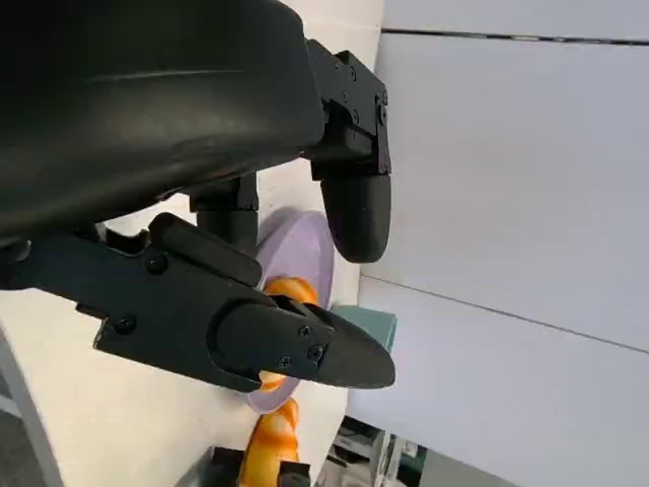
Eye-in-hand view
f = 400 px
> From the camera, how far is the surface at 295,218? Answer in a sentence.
The estimated depth of the surface at 295,218 from the camera is 14.6 inches.
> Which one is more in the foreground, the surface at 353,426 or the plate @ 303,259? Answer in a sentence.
Checking the surface at 353,426 against the plate @ 303,259, the one with less depth is the plate @ 303,259.
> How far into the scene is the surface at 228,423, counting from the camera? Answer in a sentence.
The image puts the surface at 228,423 at a depth of 14.6 inches.
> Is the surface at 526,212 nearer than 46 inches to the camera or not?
yes
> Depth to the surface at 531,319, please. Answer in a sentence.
From where the picture was taken, the surface at 531,319 is about 24.6 inches away.
